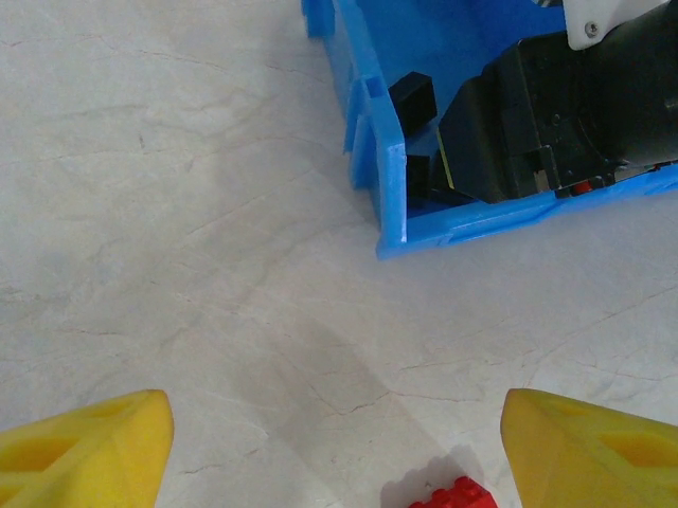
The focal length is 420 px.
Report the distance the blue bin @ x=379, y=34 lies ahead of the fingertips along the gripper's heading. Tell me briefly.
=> 313 mm more.
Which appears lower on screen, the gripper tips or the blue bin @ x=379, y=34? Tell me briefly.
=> In the photo, the gripper tips appear lower than the blue bin @ x=379, y=34.
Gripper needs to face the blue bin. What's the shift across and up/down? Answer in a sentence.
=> Translate 38 mm right and 87 mm up.
